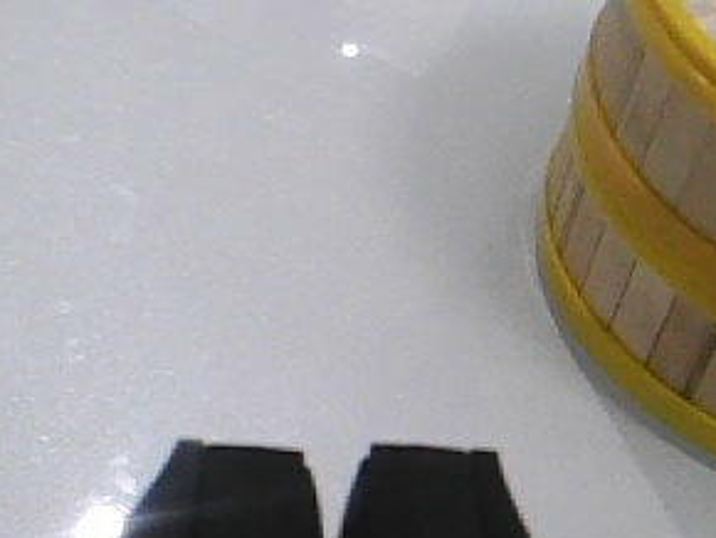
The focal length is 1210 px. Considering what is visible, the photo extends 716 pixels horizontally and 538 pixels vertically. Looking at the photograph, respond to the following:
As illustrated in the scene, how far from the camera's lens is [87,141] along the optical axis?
476 millimetres

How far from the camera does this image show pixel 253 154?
483 millimetres

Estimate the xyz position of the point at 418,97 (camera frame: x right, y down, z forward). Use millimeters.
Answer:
(26, -74, 520)

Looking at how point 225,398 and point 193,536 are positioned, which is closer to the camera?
point 193,536

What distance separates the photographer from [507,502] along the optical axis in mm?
106

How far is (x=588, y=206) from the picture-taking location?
1.350ft

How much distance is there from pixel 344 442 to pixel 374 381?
28mm

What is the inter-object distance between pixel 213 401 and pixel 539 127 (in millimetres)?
201

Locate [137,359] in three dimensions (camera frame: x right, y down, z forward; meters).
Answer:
(-0.074, 0.030, 0.403)

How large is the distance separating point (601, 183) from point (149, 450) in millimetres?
170

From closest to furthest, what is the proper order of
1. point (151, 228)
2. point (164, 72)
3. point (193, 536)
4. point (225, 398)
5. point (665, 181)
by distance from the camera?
point (193, 536) → point (665, 181) → point (225, 398) → point (151, 228) → point (164, 72)

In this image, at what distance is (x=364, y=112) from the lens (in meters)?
0.509

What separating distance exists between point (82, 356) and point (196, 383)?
3.9 centimetres

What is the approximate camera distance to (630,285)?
0.397 meters

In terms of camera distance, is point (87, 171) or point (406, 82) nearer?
point (87, 171)

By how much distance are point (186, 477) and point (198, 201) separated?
0.358 meters

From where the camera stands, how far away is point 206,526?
0.327 ft

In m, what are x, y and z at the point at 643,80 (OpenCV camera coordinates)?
(0.086, -0.057, 0.368)

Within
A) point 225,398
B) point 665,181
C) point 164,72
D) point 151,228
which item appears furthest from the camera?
point 164,72

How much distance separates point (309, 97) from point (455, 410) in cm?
17.0

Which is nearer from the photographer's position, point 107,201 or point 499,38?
point 107,201

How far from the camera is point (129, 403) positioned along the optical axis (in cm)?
39.1

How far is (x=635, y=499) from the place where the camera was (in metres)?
0.387
